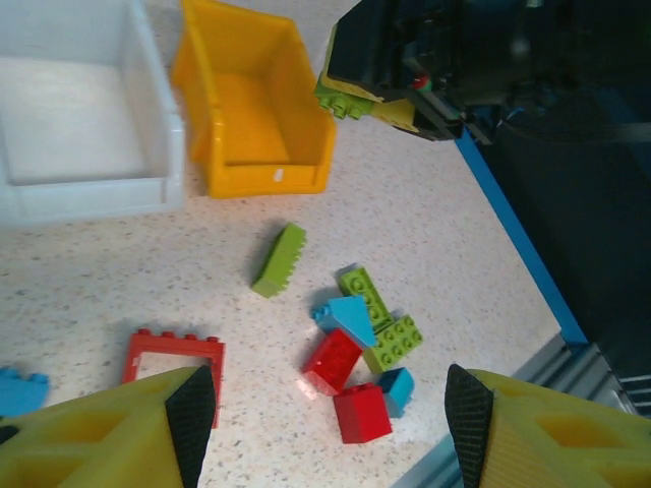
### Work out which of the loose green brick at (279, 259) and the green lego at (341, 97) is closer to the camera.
Should be the green lego.

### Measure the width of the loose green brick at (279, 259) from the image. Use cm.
Best guess: 2.4 cm.

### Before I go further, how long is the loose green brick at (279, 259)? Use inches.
It's 2.7 in long.

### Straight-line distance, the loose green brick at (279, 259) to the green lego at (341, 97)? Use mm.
Looks like 143 mm.

